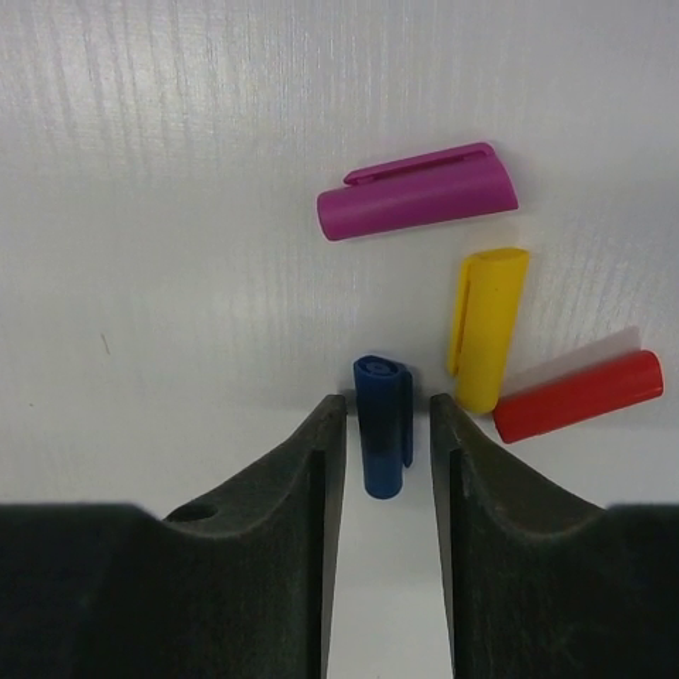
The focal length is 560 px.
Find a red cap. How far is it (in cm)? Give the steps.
Location: (628, 381)
Opposite edges: (495, 424), (660, 369)
Size in pixels = sqrt((660 - 495)^2 + (424 - 369)^2) = 174 px
True size: about 4.2 cm
Distance = focal length * true size / size in pixels = 560 * 4.2 / 174 = 13.5 cm
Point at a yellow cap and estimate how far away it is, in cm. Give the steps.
Location: (490, 289)
Opposite edges: (452, 321), (510, 333)
Size in pixels = sqrt((510 - 452)^2 + (333 - 321)^2) = 59 px
True size: about 1.4 cm
Distance = focal length * true size / size in pixels = 560 * 1.4 / 59 = 13.3 cm
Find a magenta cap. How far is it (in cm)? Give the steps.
Location: (459, 183)
Opposite edges: (318, 207), (507, 174)
Size in pixels = sqrt((507 - 318)^2 + (207 - 174)^2) = 192 px
True size: about 4.0 cm
Distance = focal length * true size / size in pixels = 560 * 4.0 / 192 = 11.7 cm
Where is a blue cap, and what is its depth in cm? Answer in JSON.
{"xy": [384, 381], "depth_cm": 13.6}
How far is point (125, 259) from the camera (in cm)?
13.5
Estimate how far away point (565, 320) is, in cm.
13.5
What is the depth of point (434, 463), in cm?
13.3
